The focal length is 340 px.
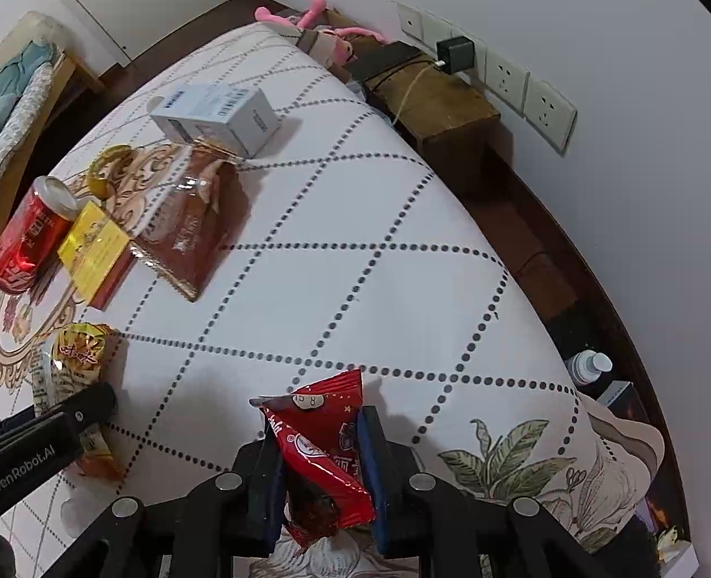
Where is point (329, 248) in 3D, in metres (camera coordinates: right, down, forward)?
(-0.012, -0.019, 0.164)

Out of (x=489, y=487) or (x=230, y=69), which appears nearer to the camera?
(x=489, y=487)

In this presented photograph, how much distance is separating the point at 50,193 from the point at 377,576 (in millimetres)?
342

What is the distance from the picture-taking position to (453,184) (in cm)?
61.8

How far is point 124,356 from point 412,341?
0.534 ft

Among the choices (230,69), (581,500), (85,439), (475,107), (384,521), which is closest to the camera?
(384,521)

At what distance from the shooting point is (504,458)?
11.4 centimetres

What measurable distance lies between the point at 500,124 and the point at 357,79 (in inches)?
10.43

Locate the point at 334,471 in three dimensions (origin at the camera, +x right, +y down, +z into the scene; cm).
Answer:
(-0.5, 4.7, 8.1)

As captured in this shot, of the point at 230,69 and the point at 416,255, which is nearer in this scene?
the point at 416,255

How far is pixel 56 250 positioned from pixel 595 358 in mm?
596

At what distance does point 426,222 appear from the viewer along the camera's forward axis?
0.158 meters

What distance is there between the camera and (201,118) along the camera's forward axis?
0.180 meters

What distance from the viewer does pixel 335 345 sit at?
5.73 inches

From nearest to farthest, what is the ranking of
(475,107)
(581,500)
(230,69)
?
(581,500), (230,69), (475,107)

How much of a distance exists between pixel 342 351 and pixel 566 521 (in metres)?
0.124

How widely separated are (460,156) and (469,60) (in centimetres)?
17.5

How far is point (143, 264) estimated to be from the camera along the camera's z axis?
0.191 metres

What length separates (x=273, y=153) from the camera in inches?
7.80

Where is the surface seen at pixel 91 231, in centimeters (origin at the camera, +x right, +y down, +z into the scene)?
(-19.6, -5.1, 20.3)

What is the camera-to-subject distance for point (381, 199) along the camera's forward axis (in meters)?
0.168

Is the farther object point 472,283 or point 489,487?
point 472,283

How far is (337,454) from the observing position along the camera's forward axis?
0.317 feet
